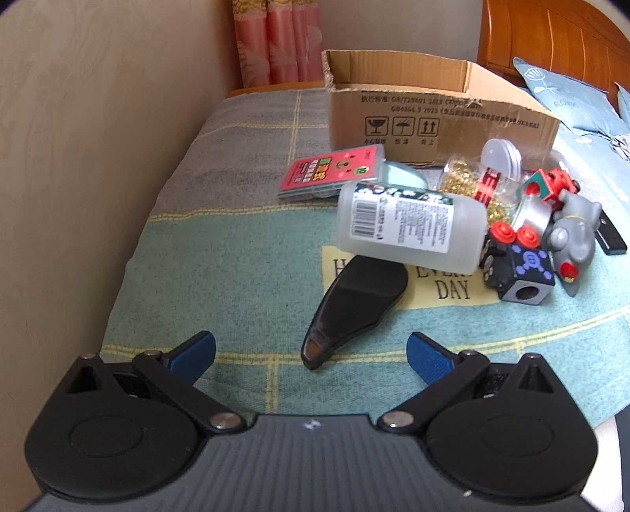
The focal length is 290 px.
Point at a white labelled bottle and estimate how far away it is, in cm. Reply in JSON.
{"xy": [434, 230], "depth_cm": 14.3}
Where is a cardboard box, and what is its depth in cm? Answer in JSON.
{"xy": [429, 107], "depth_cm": 20.9}
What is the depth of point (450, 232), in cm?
14.0
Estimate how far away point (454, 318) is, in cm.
16.1
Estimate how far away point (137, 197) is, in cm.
25.9
